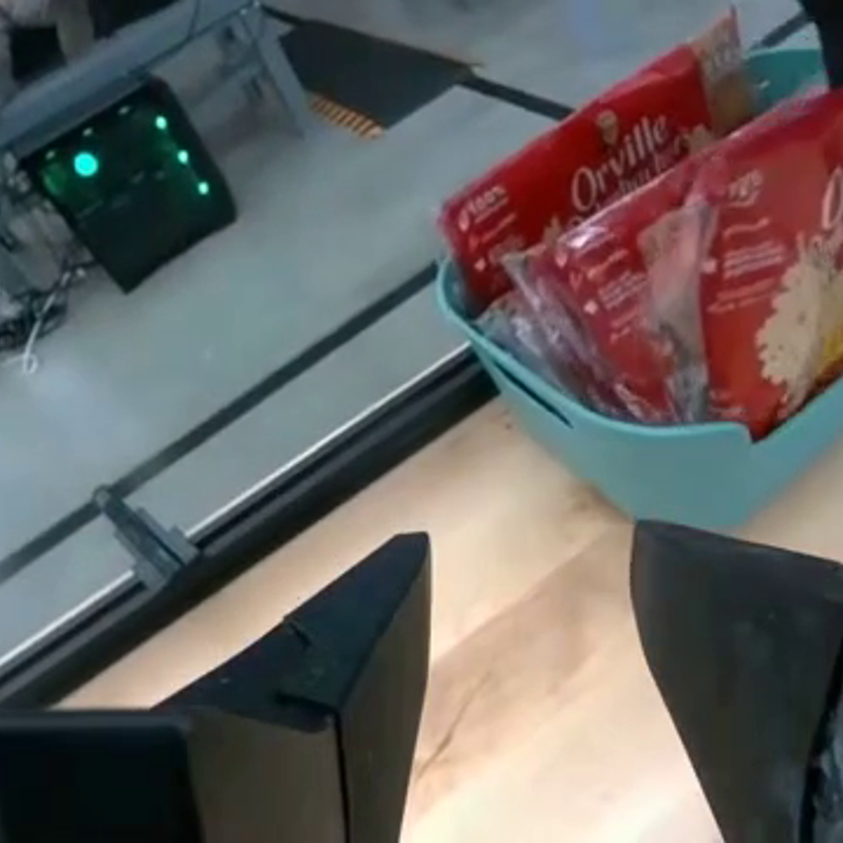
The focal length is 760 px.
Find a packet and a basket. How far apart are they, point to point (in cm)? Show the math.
Packet: pixel (680, 101), depth ≈ 30.4 cm
Basket: pixel (691, 476), depth ≈ 23.5 cm
Difference in the image plane ≈ 14.7 cm
Depth difference = 30.4 - 23.5 = 6.9 cm
Distance = √(difference in the image plane² + depth difference²) = √(14.7² + 6.9²) = 16.2 cm
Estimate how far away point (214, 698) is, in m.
0.061
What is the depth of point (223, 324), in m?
2.030
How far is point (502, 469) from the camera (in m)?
0.336
